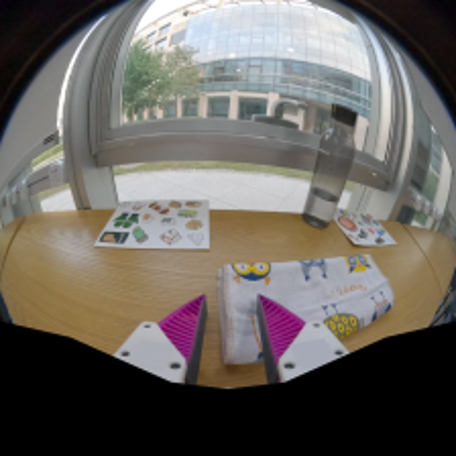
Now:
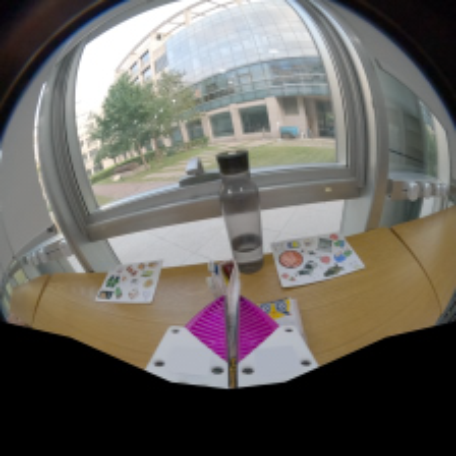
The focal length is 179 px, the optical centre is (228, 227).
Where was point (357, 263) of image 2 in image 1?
[391, 240]
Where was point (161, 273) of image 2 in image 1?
[210, 215]
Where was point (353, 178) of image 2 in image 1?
[387, 173]
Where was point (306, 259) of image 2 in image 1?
[359, 227]
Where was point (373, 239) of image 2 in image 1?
[394, 227]
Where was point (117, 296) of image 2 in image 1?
[137, 239]
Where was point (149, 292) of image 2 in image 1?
[200, 235]
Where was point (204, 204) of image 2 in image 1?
[281, 147]
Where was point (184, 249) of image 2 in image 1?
hidden
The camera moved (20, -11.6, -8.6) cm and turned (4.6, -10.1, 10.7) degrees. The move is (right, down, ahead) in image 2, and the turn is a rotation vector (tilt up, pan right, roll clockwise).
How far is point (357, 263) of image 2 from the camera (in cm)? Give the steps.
Match in image 1: (391, 240)
Lens distortion: too large to triangulate
Depth by eye ≈ 32.8 cm
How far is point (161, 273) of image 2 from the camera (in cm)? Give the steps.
Match in image 1: (210, 215)
Lens distortion: too large to triangulate
Depth by eye ≈ 43.0 cm
